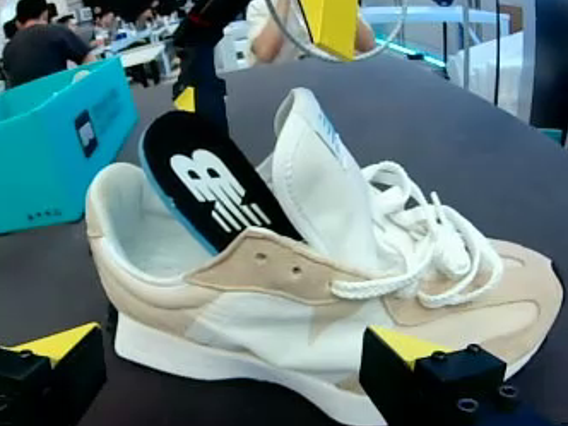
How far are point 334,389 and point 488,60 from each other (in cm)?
205.1

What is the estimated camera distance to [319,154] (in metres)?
0.15

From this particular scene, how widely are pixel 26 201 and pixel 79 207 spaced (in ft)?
0.22

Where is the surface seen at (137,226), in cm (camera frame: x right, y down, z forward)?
(-8.4, 0.9, 19.8)

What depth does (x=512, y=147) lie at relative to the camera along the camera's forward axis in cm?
41.0

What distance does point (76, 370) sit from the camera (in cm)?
7.6

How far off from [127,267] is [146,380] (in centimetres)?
9.0

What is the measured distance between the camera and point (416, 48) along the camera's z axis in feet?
13.74

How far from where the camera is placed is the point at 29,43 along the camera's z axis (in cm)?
134.5

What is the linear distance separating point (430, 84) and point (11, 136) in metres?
0.70

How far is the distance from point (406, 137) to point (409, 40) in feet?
15.30

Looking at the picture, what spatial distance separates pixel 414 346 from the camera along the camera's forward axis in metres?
0.09

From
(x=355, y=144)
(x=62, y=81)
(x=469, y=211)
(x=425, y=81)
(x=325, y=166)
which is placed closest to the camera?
(x=325, y=166)

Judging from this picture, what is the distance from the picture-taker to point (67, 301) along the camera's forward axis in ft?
0.86

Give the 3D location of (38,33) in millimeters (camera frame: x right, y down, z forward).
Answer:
(-1230, -919, 1366)

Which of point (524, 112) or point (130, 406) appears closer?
point (130, 406)

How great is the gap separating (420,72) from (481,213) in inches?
21.34

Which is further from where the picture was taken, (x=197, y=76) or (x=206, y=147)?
(x=197, y=76)

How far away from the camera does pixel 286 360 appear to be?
6.14 inches

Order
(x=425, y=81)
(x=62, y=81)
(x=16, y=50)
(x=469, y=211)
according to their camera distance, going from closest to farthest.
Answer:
1. (x=469, y=211)
2. (x=62, y=81)
3. (x=425, y=81)
4. (x=16, y=50)

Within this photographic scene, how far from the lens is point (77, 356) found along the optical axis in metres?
0.08

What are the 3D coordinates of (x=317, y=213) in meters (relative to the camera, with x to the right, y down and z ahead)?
(0.014, 0.000, 0.148)
